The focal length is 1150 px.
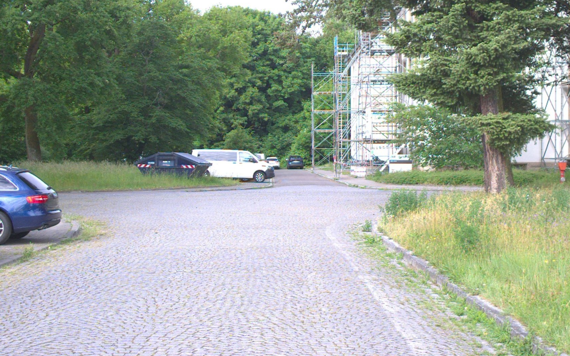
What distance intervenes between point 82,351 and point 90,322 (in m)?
1.52

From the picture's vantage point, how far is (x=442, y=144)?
2259 inches

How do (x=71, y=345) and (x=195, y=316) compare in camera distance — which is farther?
(x=195, y=316)

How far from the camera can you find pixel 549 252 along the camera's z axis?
1420cm

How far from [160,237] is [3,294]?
9509mm

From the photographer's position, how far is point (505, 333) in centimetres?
1047

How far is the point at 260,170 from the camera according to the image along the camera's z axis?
69707mm

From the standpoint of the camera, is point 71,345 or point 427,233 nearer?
point 71,345

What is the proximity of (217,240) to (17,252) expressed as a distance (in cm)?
388

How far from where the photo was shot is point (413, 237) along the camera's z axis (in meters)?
20.2

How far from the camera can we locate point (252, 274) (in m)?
15.1

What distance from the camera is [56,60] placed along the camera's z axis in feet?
230

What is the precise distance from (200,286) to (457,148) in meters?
44.3

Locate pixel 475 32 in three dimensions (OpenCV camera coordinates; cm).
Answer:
(459, -349, 2779)

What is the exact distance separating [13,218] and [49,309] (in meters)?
9.86

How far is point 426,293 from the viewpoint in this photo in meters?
13.7

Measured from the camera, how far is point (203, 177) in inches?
2206

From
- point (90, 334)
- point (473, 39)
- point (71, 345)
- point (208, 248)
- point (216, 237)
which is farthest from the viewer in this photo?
point (473, 39)

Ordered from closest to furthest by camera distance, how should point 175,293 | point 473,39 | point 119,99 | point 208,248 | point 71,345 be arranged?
point 71,345
point 175,293
point 208,248
point 473,39
point 119,99

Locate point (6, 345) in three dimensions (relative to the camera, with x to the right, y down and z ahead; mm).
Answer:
(-2237, 1339, 9219)

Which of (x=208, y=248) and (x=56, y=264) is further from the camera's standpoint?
(x=208, y=248)

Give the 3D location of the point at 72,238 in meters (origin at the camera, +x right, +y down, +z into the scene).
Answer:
(-4.22, 1.19, 22.83)

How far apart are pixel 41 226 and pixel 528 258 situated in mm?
10737
